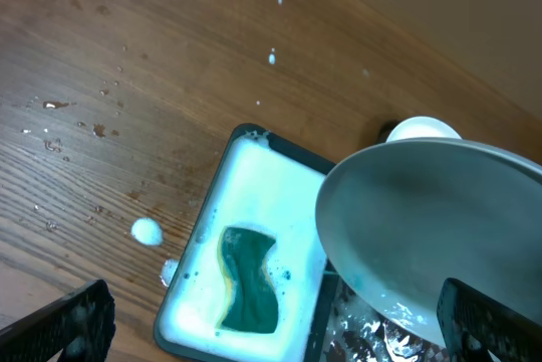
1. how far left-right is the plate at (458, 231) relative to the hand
Right: 12.0 cm
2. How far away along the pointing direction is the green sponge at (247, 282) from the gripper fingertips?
About 22.5 cm
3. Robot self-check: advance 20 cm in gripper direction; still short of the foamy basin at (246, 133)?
Yes
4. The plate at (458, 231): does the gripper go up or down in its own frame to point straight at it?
Down
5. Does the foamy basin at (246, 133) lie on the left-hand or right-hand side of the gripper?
Left
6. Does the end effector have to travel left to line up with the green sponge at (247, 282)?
Yes
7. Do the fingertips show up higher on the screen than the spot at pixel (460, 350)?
Yes
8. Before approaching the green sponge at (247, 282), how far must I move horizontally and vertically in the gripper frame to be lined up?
Left: 3.5 cm / down: 20.6 cm
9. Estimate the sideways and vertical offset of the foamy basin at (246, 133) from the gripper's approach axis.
Left: 4.1 cm / down: 6.3 cm
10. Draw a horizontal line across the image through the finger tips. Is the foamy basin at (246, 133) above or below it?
Above
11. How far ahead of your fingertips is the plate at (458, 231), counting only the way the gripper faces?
About 10.7 cm
